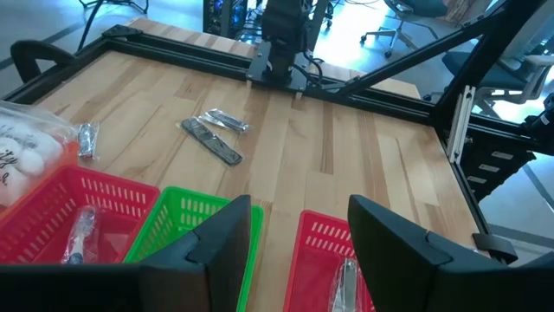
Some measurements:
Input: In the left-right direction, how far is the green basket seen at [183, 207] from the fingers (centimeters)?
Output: left: 12.0 centimeters
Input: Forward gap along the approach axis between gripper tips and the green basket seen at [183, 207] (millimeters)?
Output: 186 millimeters
